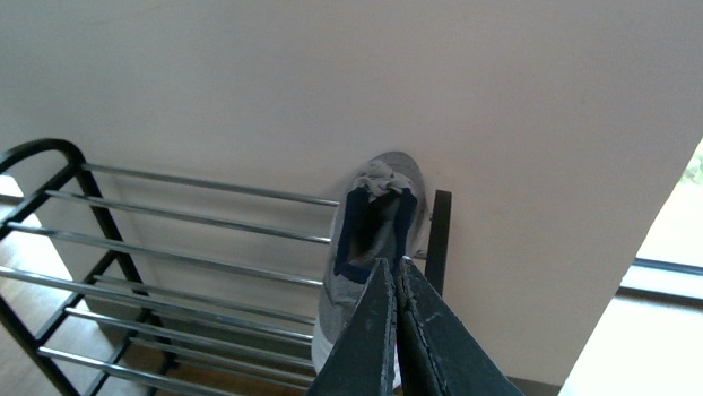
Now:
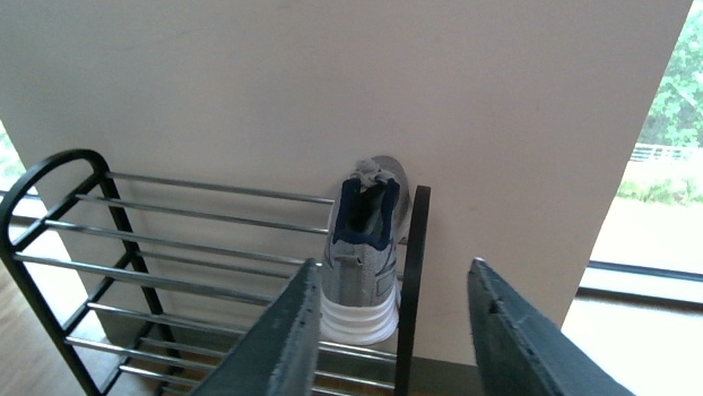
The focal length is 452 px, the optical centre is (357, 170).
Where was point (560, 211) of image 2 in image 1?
[599, 217]
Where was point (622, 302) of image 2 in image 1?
[645, 300]
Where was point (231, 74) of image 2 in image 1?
[219, 53]
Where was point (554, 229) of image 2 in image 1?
[591, 236]
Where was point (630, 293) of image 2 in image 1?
[654, 290]
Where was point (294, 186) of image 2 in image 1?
[293, 182]
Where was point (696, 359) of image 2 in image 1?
out of view
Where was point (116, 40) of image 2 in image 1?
[85, 11]
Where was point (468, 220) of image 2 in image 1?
[492, 224]
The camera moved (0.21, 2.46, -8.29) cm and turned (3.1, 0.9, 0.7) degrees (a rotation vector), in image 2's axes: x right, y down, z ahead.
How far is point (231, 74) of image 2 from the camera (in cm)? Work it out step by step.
In image 1: (219, 53)
Lens distortion: small
Corrected for the turn = (219, 53) rotated by (-3.1, -0.9, -0.7) degrees = (212, 80)
Parallax in x = 212 - 231 = -19 px
Pixels from centre = 212 - 357 = -145 px
Depth = (focal length * move right - pixels from centre * move ahead) / parallax = (452 * 0.21 - (-145) * (-8.29)) / (-19) = (94.92 - 1202.05) / (-19) = -1107.13 / (-19) = 58.3 cm
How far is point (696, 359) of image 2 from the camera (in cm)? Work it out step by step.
In image 1: out of view, so can't triangulate
Depth by eye ~ 102.5 cm
